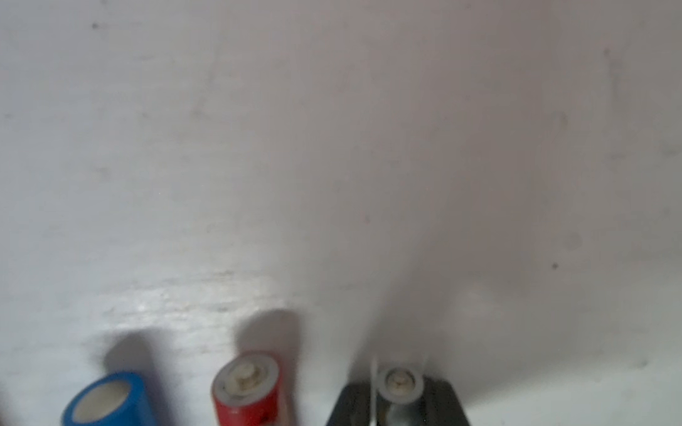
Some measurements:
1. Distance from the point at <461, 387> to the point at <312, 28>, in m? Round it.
roughly 0.08 meters
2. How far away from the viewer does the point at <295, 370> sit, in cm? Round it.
roughly 10 centimeters
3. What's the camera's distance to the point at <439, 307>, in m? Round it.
roughly 0.09 meters
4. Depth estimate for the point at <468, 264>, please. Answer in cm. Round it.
roughly 8 centimeters
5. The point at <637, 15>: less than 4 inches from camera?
yes
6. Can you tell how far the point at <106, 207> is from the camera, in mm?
roughly 82 millimeters
